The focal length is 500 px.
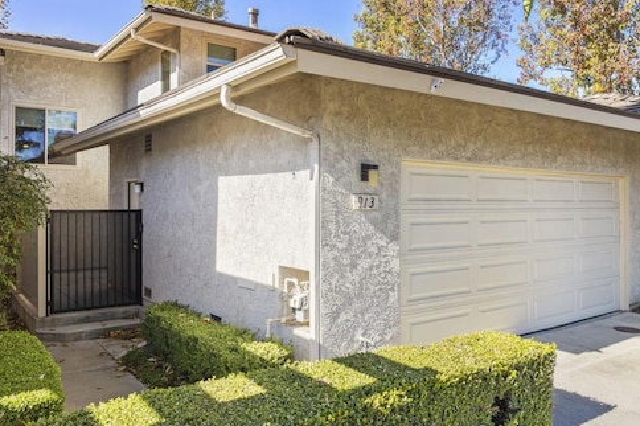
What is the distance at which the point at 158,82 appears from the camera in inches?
474

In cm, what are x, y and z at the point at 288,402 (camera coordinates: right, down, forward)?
(-20, 126, 334)

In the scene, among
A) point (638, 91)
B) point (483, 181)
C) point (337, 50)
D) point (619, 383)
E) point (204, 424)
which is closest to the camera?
point (204, 424)

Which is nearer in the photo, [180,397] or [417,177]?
[180,397]

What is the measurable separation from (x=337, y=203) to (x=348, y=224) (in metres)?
0.28

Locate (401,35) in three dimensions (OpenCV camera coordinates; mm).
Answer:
(3595, -7841, 21907)

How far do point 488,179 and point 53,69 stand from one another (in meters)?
12.1

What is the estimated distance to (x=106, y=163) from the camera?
1418cm

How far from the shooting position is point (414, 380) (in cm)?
370

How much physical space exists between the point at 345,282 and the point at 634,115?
18.3ft

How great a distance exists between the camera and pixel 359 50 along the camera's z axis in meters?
4.57

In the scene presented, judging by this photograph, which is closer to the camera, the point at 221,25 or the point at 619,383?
the point at 619,383

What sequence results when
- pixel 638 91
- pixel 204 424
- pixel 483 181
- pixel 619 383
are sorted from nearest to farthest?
pixel 204 424 < pixel 619 383 < pixel 483 181 < pixel 638 91

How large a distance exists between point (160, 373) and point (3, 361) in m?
2.28

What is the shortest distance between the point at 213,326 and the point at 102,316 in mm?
3777

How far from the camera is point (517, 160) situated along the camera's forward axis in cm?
737

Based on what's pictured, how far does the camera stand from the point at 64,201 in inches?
536

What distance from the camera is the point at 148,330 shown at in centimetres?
741

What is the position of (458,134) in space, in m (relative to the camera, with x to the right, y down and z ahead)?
(1.82, -1.04, 6.55)

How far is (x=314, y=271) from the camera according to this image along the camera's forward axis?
533cm

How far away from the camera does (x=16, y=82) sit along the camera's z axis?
13.2 m

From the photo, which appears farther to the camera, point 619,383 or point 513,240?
point 513,240

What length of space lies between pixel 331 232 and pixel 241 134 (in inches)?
86.2
